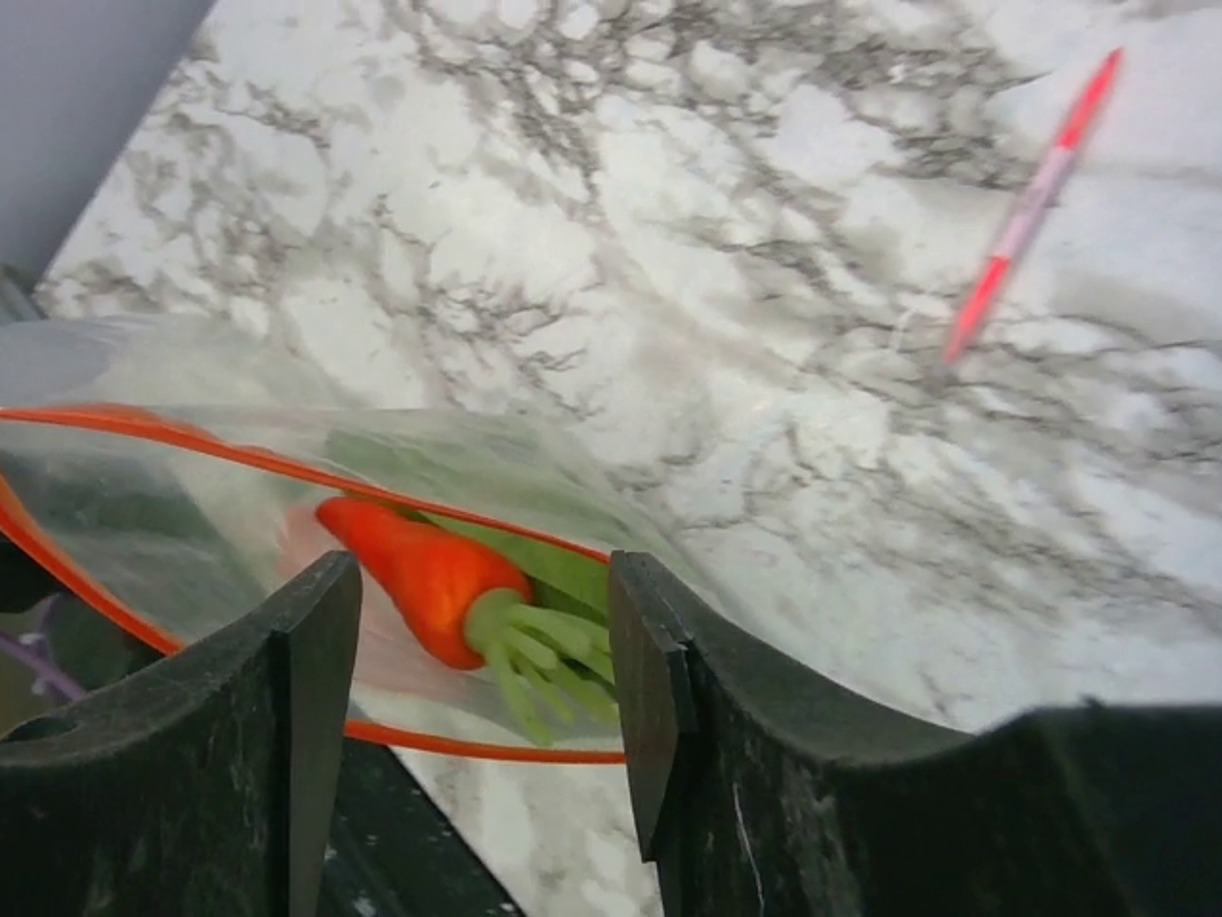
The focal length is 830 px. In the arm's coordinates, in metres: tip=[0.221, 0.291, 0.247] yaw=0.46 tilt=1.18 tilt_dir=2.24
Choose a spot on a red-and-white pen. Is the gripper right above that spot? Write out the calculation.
Red-and-white pen: pixel (1060, 157)
Going straight down, the gripper lands at: (746, 627)
Offset right in the image ≈ 0.139 m
Offset up in the image ≈ 0.174 m
Image right, in the arm's axes = (cos(yaw), sin(yaw)) = (cos(0.46), sin(0.46)) = (0.896, 0.444)
Image up, in the arm's axes = (-sin(yaw), cos(yaw)) = (-0.444, 0.896)
Move = offset right · image right + offset up · image up = 0.139 · (0.896, 0.444) + 0.174 · (-0.444, 0.896) = (0.047, 0.218) m
Target = tip + move = (0.221, 0.291) + (0.047, 0.218) = (0.268, 0.509) m
Length of the move = √(0.047² + 0.218²) = 0.223 m
Lined up (within 0.02 m)? 0.223 ≥ 0.02, so no
